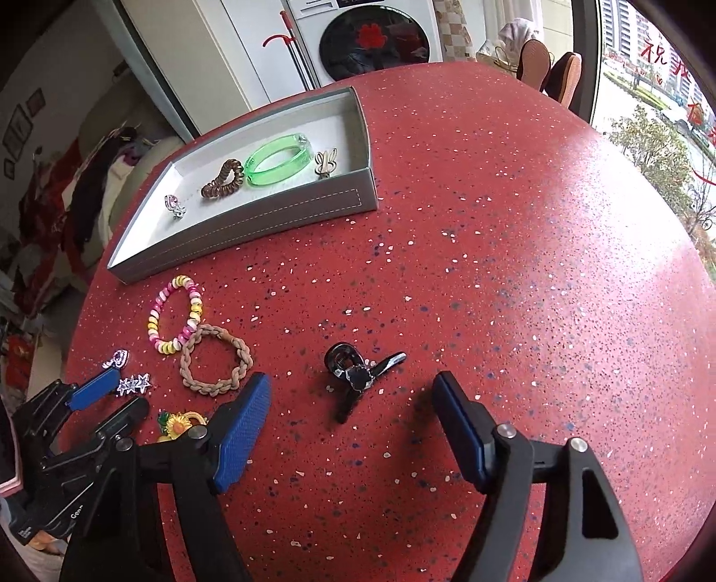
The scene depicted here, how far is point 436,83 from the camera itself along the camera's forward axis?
0.297m

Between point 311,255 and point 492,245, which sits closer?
point 492,245

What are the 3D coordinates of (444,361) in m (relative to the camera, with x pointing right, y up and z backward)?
(0.046, -0.027, -0.127)

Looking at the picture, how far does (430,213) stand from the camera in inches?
6.83

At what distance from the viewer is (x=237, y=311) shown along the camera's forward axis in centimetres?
17.6

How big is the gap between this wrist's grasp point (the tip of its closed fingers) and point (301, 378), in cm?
3.0

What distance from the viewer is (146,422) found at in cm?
15.3

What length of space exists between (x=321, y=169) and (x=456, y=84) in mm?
282

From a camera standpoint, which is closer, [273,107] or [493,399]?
[493,399]

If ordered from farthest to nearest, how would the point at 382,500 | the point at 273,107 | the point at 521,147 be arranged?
the point at 273,107, the point at 521,147, the point at 382,500

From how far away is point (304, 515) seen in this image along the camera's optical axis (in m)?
0.106

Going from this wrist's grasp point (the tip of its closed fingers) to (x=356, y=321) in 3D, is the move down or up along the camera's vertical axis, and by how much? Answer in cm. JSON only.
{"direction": "up", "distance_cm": 2.8}

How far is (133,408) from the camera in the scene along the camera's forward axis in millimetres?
133

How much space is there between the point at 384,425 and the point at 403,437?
11 millimetres

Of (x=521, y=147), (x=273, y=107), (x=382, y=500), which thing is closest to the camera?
(x=382, y=500)

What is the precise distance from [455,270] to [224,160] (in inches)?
13.09

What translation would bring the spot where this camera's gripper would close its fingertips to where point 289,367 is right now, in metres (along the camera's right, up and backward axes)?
(-0.035, 0.003, -0.018)

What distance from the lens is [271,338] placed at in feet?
0.521

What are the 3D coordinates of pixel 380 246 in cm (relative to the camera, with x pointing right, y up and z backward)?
(1.9, 3.7, -17.0)

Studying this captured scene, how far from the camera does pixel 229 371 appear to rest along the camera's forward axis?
155mm

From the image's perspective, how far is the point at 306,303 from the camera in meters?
0.164

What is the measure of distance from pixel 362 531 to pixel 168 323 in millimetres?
203

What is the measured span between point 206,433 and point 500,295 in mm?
149

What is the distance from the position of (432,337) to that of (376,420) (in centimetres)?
5.0

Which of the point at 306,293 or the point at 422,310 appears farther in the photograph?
the point at 306,293

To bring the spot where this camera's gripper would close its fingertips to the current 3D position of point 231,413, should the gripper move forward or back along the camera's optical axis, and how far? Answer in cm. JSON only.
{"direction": "back", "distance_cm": 4.5}

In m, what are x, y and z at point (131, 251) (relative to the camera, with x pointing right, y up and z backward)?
(-0.261, 0.064, -0.247)
